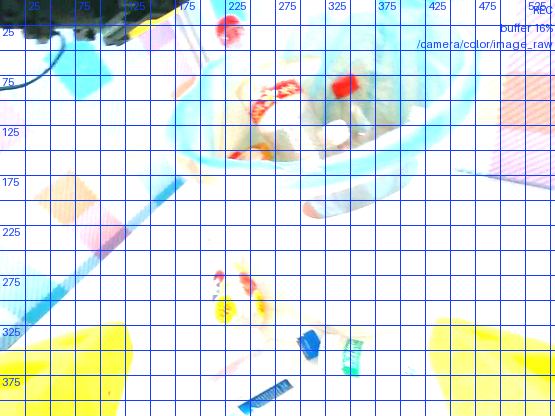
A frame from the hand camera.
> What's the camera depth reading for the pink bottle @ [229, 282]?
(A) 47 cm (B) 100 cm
A
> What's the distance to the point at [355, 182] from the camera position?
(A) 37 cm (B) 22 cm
B
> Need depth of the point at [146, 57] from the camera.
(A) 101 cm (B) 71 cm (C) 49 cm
B
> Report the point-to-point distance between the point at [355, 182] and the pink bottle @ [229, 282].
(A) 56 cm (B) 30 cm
B
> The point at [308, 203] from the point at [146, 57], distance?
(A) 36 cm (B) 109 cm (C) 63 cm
C
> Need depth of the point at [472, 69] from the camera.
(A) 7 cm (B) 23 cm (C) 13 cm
B
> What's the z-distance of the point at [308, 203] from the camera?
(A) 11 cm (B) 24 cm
B
